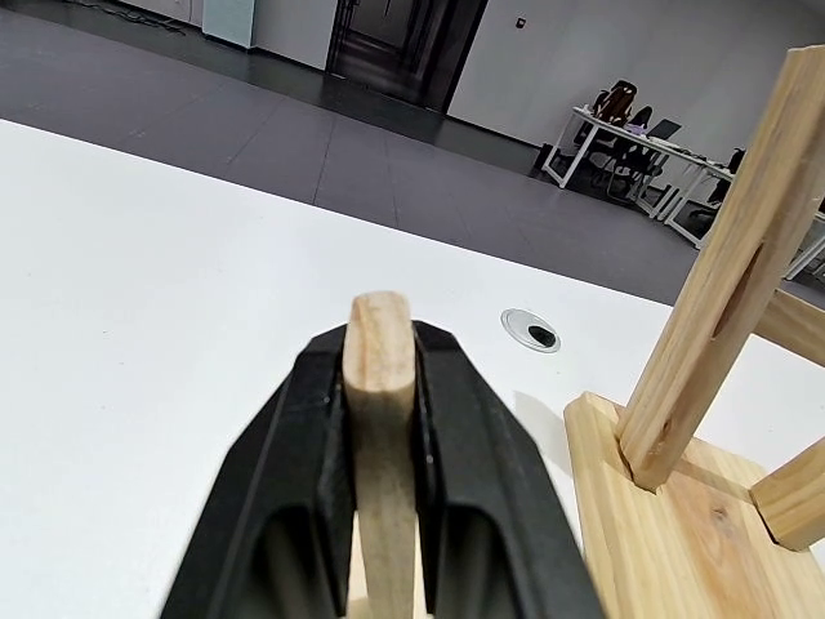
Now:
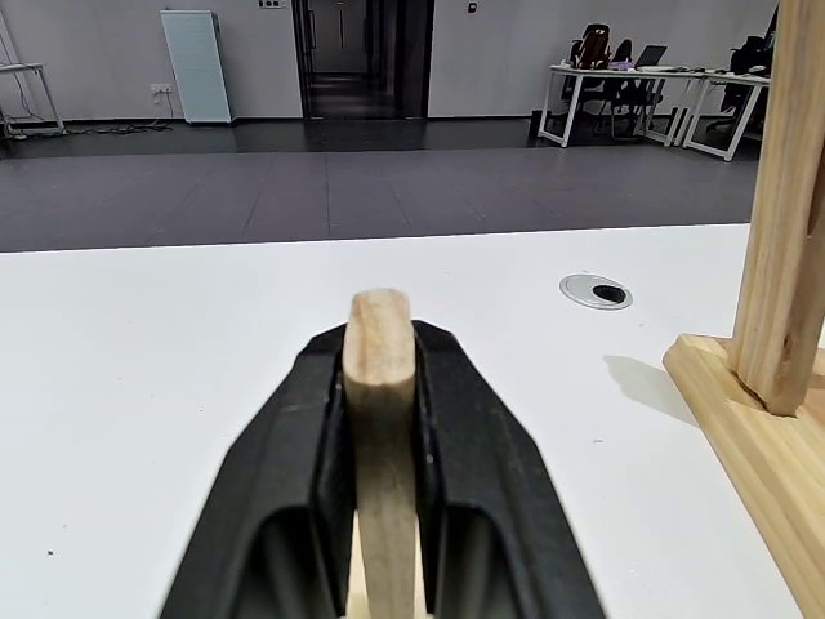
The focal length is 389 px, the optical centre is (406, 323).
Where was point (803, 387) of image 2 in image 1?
[669, 469]
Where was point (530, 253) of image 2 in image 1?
[487, 277]
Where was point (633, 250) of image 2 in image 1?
[579, 304]
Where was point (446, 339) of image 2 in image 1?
on the gripper
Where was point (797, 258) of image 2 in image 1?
[695, 355]
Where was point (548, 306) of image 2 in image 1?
[485, 331]
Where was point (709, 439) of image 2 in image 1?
[577, 491]
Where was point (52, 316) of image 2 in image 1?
out of view
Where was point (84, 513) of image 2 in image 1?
out of view
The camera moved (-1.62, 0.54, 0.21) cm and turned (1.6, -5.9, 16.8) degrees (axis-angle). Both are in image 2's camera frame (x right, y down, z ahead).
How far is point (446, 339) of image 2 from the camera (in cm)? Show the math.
Match in image 1: it moves with the camera, so can't triangulate
Depth by eye ~ 7.8 cm
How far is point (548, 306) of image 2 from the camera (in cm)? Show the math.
Match in image 1: (485, 331)
Lens distortion: small
Without the rotation = (485, 331) rotated by (-1.6, 5.9, -16.8) degrees = (528, 312)
Parallax in x = 528 - 548 = -20 px
Pixels from centre = 528 - 406 = 122 px
Depth = (focal length * move right - pixels from centre * move ahead) / parallax = (389 * (-1.62) - 122 * 0.21) / (-20) = (-630.18 - 25.62) / (-20) = -655.8 / (-20) = 32.8 cm
